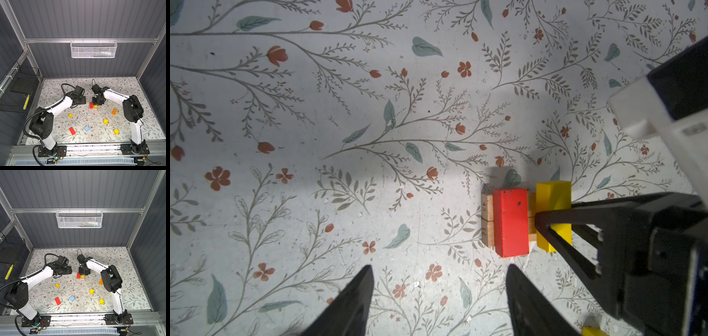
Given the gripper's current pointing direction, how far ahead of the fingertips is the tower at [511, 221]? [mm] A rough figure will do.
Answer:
77
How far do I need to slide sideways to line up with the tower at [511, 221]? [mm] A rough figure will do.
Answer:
right 70
